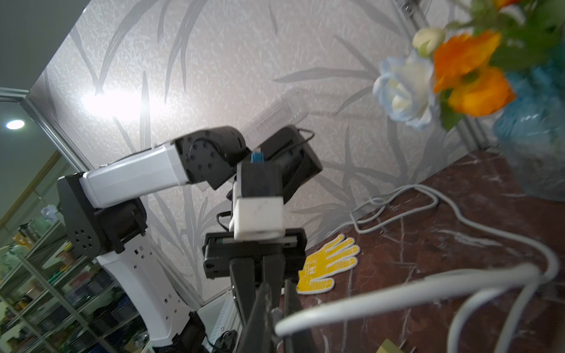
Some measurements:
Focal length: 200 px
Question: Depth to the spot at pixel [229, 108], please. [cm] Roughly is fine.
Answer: That's 59 centimeters.

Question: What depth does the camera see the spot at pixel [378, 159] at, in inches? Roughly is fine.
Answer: The depth is 23 inches.

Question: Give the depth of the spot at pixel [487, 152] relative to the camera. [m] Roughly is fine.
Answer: It's about 0.46 meters away.

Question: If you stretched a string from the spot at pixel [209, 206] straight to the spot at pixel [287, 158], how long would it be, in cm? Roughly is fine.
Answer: roughly 53 centimeters

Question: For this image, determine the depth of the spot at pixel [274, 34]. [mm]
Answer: 534 millimeters.

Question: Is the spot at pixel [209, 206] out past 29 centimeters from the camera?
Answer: yes

